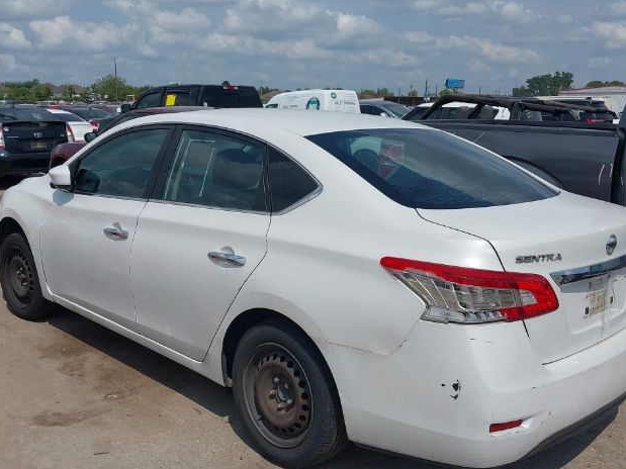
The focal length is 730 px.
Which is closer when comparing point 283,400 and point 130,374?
point 283,400

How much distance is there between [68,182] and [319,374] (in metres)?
2.48

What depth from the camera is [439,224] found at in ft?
10.1

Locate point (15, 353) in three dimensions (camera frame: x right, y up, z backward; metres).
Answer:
(-2.10, -0.84, -5.05)

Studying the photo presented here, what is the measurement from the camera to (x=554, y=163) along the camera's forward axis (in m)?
5.63

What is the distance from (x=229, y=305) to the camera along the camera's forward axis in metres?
3.64

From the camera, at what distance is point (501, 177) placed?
13.1ft

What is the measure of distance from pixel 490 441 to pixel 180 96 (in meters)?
12.7

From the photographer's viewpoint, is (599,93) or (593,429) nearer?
(593,429)

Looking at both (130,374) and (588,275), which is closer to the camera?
(588,275)

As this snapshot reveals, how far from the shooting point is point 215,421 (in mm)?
4107

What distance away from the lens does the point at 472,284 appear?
2862 millimetres

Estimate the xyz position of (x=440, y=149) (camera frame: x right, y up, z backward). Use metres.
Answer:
(0.70, 0.47, -4.09)

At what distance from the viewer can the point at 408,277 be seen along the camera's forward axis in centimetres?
296

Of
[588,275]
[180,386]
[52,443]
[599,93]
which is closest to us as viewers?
[588,275]

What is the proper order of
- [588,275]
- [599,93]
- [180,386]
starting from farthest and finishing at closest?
1. [599,93]
2. [180,386]
3. [588,275]

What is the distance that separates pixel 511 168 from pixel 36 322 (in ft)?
12.4

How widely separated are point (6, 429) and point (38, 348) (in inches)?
50.4

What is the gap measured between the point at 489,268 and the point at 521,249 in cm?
19

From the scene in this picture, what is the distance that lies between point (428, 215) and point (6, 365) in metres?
3.20

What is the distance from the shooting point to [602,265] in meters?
3.30

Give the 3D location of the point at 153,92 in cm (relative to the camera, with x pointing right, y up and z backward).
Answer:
(-331, 295, -1505)

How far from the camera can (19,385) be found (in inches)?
177
